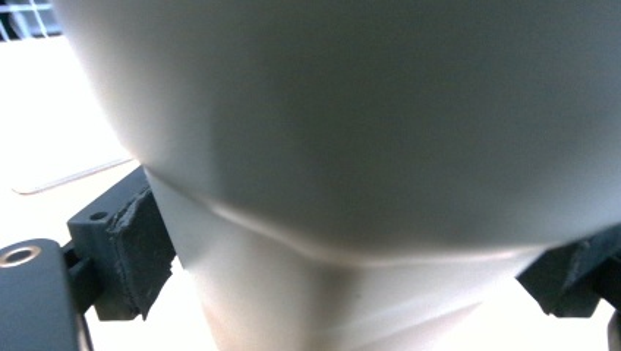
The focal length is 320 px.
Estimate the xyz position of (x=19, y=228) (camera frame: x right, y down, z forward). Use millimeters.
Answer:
(-149, 27, 162)

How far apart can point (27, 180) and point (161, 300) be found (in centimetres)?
10.6

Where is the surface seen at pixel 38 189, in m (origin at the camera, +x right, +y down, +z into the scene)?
(-0.151, 0.008, 0.175)

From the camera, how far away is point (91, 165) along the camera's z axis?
0.614 ft

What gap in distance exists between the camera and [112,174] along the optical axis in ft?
0.647

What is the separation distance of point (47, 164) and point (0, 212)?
3.2 centimetres

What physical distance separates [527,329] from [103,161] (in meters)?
0.244

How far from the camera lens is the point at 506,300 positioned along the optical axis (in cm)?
15.5

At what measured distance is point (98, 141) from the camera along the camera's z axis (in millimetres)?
201

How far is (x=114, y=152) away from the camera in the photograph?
19.5cm

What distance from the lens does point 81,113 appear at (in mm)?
225

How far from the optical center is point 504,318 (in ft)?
0.486

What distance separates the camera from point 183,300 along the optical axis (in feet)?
0.460

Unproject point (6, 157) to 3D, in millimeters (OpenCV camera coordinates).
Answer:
(-180, -11, 187)

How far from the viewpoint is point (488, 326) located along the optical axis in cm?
14.5
